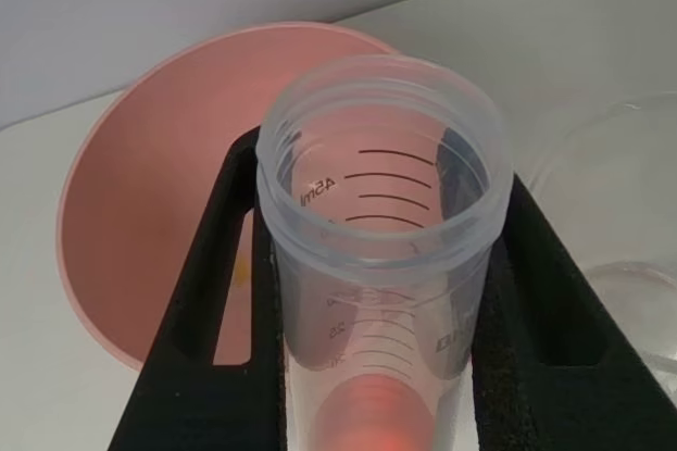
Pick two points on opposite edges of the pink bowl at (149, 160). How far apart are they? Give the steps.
Physical span ≈ 13.7 cm
Opposite edges: (71, 302), (297, 23)
Span in pixels = √((297 − 71)² + (302 − 23)²) = 359 px
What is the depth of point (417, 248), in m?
0.087
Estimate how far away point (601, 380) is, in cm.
7.3
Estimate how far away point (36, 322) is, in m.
0.336
